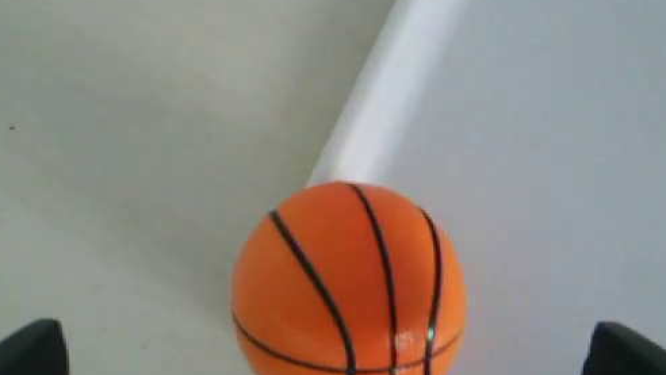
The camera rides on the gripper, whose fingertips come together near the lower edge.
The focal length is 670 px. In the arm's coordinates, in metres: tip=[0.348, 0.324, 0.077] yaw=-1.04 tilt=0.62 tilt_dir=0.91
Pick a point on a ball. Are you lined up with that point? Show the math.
Ball: pixel (348, 302)
Going straight down, the gripper lands at: (354, 365)
Offset right in the picture ≈ 0.000 m
Offset up in the picture ≈ 0.013 m
Picture right, in the arm's axes = (cos(yaw), sin(yaw)) = (cos(-1.04), sin(-1.04)) = (0.506, -0.862)
Picture up, in the arm's axes = (-sin(yaw), cos(yaw)) = (0.862, 0.506)
Move = offset right * picture right + offset up * picture up = 0.000 * (0.506, -0.862) + 0.013 * (0.862, 0.506) = (0.011, 0.007) m
Goal = tip + move = (0.348, 0.324) + (0.011, 0.007) = (0.359, 0.331) m
Length of the move = sqrt(0.011^2 + 0.007^2) = 0.013 m
Lined up (within 0.02 m)? 0.013 < 0.02, so yes
